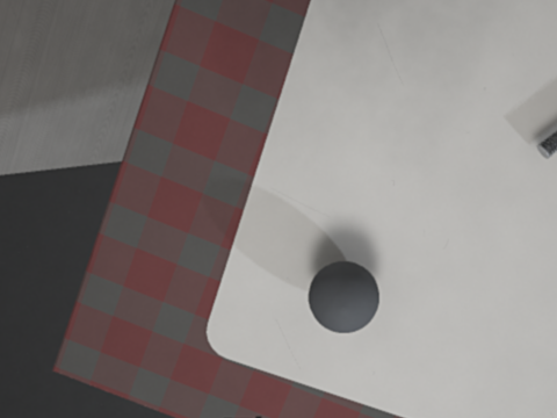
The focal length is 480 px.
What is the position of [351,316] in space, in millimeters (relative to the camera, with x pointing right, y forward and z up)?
(39, 243, -56)

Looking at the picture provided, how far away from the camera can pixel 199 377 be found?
0.997 ft

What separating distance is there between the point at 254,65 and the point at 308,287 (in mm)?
131

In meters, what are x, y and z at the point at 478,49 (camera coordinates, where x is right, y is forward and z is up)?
(0.110, 0.250, 0.088)

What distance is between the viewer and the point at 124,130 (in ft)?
3.104

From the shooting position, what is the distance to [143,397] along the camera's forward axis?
31.1cm

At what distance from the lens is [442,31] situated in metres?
0.251

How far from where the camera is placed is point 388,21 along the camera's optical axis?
0.255 metres

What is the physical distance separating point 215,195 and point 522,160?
0.178m

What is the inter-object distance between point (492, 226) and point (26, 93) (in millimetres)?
600

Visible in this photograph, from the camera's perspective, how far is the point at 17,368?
4.354 ft

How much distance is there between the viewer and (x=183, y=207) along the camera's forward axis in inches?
11.35

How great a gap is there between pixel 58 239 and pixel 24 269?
0.121 metres

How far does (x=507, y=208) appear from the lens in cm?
26.0

